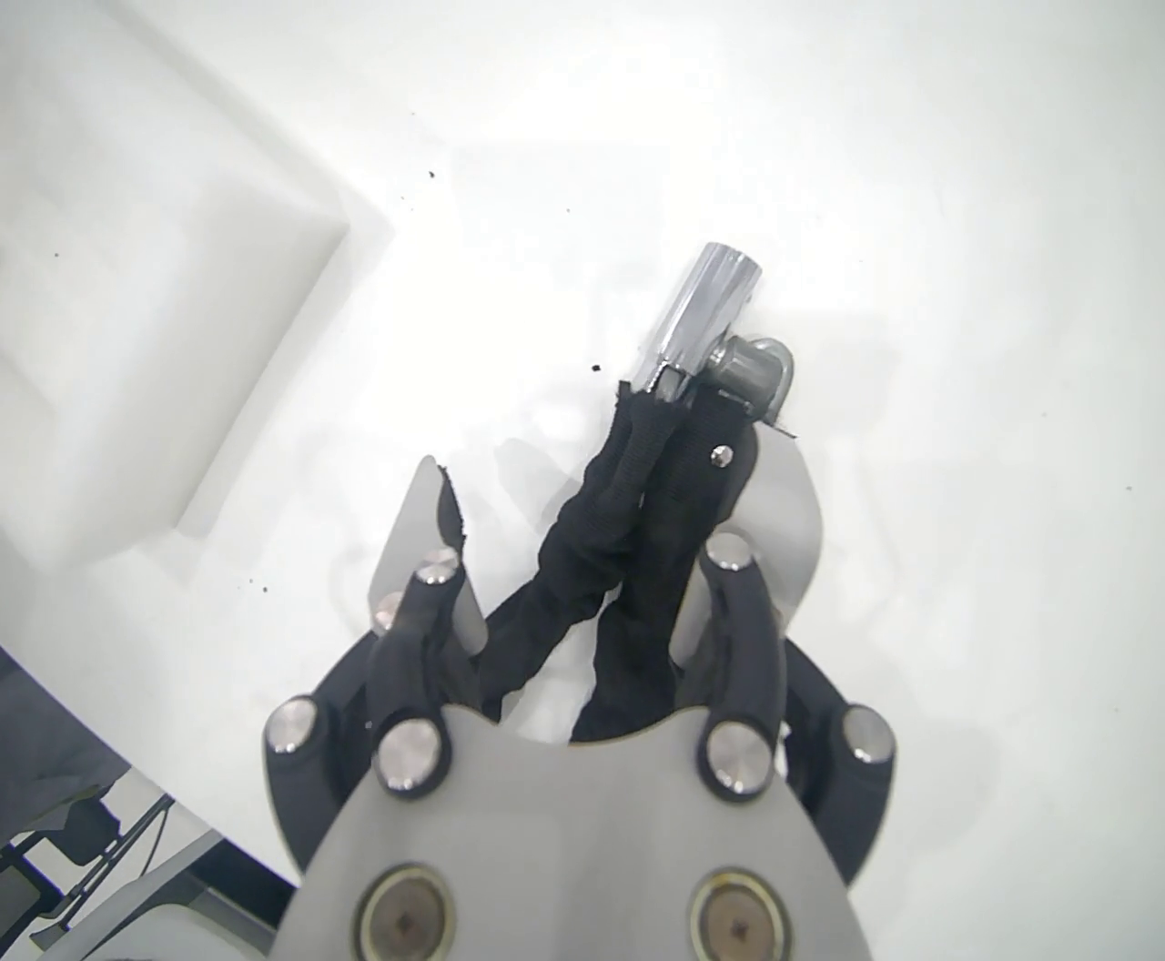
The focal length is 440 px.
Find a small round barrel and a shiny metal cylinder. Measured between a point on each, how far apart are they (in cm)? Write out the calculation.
Small round barrel: at (751, 368), depth ≈ 11.5 cm
Shiny metal cylinder: at (706, 311), depth ≈ 11.3 cm
Difference across the image ≈ 1.9 cm
Depth difference = 11.5 - 11.3 = 0.2 cm
Total distance = √(difference across the image² + depth difference²) = √(1.9² + 0.2²) = 1.9 cm
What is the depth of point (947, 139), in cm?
11.3
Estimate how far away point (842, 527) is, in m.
0.141
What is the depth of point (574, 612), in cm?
13.9
